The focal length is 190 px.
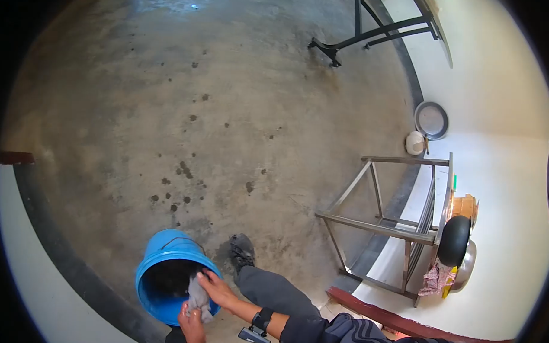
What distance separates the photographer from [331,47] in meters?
0.875

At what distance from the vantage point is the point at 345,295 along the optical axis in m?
0.975

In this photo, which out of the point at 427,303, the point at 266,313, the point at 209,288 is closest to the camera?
the point at 266,313

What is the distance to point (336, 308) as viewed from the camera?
119.9cm

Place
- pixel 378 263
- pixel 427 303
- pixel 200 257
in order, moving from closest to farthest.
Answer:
pixel 200 257 < pixel 427 303 < pixel 378 263

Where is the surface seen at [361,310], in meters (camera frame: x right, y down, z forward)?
(0.548, 0.870, 0.828)

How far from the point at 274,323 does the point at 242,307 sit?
7.9 cm

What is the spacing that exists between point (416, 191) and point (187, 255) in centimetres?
193.8

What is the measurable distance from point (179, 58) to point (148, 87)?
0.171 metres

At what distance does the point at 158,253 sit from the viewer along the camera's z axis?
36.0cm

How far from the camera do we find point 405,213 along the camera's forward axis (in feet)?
4.213

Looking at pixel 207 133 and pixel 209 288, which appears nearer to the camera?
pixel 209 288

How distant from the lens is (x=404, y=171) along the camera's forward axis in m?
1.726

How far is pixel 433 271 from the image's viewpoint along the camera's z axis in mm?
438

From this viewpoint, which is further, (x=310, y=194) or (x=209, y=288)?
(x=310, y=194)

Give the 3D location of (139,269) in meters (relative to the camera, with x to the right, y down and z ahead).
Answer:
(-0.342, 0.240, 0.324)

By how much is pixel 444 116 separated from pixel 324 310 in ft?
10.175

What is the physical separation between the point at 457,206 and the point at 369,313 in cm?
83.5

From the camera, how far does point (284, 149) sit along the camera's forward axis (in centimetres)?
86.2

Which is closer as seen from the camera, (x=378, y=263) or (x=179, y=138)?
(x=179, y=138)

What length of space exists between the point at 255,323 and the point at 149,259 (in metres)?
0.293

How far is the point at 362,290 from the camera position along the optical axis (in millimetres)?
943

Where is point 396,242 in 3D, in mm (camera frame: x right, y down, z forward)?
(946, 542, 1137)
